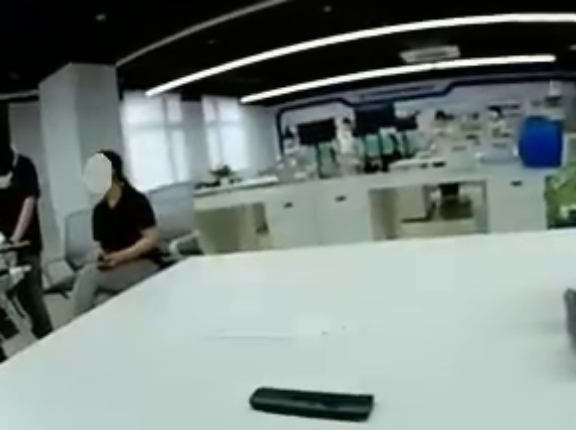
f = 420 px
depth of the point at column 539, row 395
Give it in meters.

0.363 meters

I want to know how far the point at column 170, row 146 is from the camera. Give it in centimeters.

478.0 centimeters

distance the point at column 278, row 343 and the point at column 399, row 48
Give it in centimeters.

440.4 centimeters

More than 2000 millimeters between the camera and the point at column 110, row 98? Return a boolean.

True

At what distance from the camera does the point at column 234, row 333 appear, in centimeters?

71.3 centimeters

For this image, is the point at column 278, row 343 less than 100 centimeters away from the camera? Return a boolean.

True

